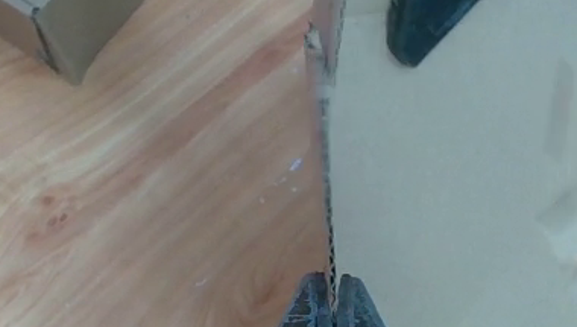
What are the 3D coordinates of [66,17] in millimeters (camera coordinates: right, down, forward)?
(-100, -65, 311)

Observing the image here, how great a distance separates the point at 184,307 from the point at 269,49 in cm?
14.7

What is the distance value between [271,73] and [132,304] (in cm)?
14.2

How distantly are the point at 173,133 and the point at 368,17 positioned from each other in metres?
0.177

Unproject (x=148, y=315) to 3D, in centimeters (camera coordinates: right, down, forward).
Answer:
(-6.8, 7.4, 32.1)

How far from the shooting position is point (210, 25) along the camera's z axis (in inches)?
14.58

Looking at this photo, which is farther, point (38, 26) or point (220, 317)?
point (220, 317)

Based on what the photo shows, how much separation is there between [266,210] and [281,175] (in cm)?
2.1

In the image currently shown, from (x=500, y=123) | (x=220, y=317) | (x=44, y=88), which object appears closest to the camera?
(x=500, y=123)

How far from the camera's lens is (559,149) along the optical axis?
0.227 m

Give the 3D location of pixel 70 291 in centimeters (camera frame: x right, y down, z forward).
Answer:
(-10.4, 6.2, 32.0)

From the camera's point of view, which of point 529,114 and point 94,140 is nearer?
point 529,114

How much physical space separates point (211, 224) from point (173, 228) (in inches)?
0.75

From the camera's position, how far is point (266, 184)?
1.144 ft

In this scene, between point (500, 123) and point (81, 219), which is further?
point (81, 219)

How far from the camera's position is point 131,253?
329 millimetres

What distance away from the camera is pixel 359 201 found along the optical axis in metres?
0.198

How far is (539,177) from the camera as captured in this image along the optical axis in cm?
22.4

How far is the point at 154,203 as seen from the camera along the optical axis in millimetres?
338

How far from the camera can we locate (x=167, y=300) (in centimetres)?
32.5

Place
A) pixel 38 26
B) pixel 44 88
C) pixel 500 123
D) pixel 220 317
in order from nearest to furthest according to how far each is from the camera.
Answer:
pixel 500 123, pixel 38 26, pixel 220 317, pixel 44 88

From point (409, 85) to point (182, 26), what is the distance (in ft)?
0.641

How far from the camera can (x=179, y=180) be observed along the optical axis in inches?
13.50
